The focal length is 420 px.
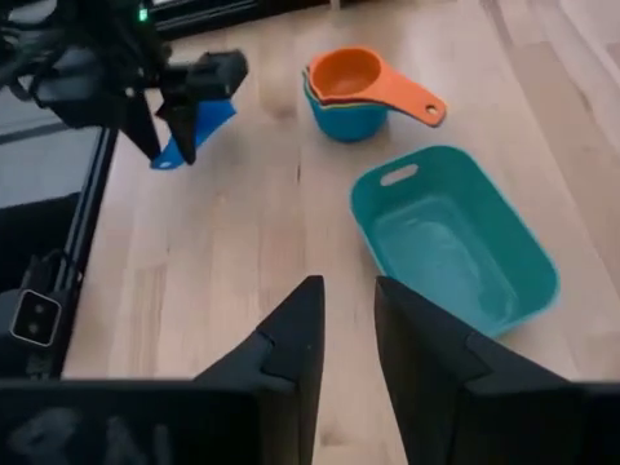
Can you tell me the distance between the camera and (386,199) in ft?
1.215

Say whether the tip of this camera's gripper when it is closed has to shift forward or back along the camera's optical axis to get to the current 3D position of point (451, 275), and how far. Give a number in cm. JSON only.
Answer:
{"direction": "forward", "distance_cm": 23.3}

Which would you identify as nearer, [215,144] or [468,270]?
[468,270]

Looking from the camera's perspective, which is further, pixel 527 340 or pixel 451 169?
pixel 451 169

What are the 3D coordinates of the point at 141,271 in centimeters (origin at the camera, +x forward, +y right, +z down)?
(41.5, -16.8, 3.9)

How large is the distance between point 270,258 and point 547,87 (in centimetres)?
33.0

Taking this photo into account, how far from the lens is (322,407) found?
31.4 centimetres

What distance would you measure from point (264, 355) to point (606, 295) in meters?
0.338

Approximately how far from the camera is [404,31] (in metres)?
0.510

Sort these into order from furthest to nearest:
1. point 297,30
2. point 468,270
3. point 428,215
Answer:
point 297,30, point 428,215, point 468,270

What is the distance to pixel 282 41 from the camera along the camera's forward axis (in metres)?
0.552

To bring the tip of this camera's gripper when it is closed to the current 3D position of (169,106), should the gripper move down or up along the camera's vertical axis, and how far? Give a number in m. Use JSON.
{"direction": "up", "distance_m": 0.124}

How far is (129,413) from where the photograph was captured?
3.3 cm

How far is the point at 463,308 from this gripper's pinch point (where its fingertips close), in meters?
0.247

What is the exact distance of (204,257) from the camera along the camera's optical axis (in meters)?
0.407

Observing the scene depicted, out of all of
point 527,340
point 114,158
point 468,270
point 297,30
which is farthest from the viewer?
point 297,30

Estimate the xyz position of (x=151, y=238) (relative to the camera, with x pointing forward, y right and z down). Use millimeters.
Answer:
(434, -165, 6)

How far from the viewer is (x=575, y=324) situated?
1.000 feet

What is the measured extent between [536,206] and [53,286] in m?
0.468

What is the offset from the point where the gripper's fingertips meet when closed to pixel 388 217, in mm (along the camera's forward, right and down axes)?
(271, 60, -32)

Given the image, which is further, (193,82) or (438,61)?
(438,61)

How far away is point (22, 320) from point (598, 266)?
47.6 centimetres

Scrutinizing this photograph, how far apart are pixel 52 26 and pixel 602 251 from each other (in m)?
0.445

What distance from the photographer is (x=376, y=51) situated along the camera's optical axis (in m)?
0.503

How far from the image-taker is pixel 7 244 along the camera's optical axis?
61.8 centimetres

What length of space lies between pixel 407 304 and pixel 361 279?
0.272 metres

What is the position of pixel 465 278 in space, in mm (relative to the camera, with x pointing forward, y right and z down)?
(338, 127, 37)
